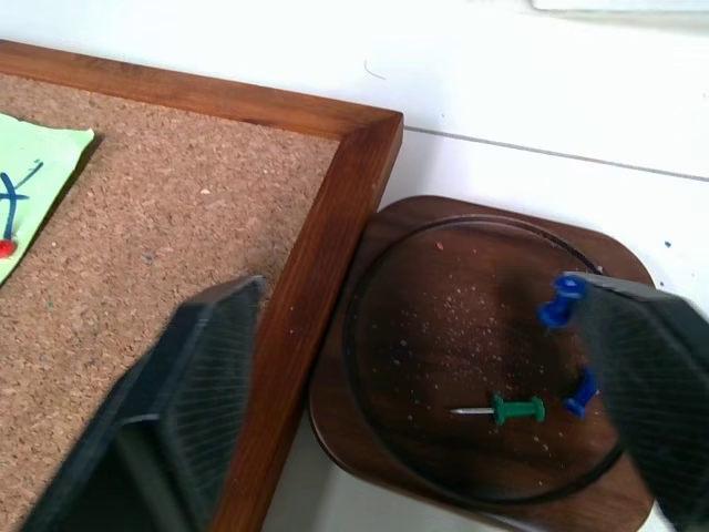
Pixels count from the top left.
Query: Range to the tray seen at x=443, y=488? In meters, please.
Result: About 0.108 m from the camera.
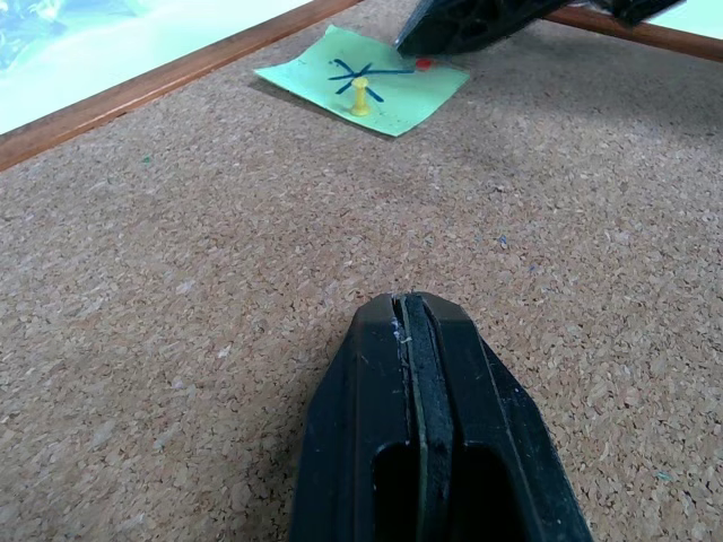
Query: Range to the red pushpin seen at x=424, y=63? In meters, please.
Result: About 0.192 m from the camera.
